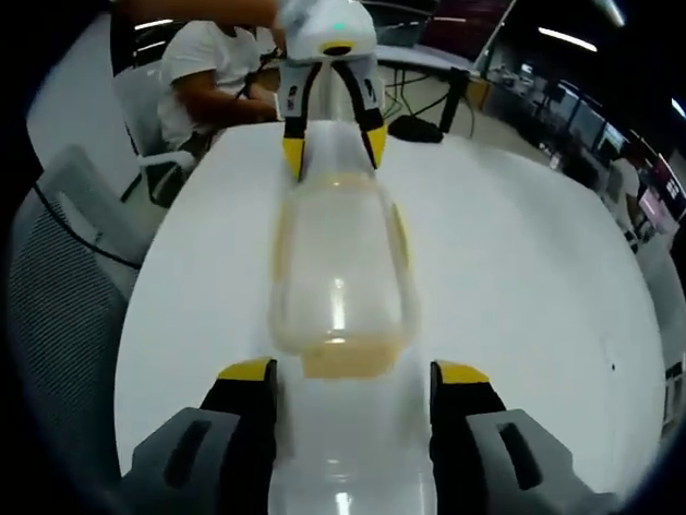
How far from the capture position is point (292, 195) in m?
0.24

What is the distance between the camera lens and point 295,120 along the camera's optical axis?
0.19m

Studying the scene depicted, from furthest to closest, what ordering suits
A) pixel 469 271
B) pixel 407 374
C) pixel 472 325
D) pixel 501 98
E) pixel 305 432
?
pixel 501 98 > pixel 469 271 > pixel 472 325 > pixel 407 374 > pixel 305 432

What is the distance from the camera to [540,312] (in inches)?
6.66

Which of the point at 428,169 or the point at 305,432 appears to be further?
the point at 428,169

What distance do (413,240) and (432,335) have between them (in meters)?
0.09

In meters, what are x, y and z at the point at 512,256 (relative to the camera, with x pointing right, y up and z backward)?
(0.189, 0.001, -0.209)

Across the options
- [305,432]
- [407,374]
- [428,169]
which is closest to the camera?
[305,432]

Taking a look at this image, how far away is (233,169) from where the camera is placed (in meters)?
0.27

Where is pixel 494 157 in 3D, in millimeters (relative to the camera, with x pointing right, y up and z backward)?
(303, 203, -360)

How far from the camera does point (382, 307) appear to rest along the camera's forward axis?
17.1 cm

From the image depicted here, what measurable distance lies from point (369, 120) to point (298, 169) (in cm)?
8.8

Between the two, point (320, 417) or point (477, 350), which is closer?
point (320, 417)

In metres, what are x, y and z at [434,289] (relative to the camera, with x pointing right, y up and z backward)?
(0.077, -0.027, -0.182)

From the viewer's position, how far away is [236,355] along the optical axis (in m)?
0.14

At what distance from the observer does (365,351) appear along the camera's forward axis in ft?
0.49

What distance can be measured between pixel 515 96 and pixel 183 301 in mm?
5090

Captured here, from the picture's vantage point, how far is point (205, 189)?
0.25 meters

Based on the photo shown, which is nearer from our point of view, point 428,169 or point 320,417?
point 320,417

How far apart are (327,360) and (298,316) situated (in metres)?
0.04

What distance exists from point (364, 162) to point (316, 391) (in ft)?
0.89

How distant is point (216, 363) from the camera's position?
137 mm

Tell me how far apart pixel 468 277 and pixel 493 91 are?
15.636 ft
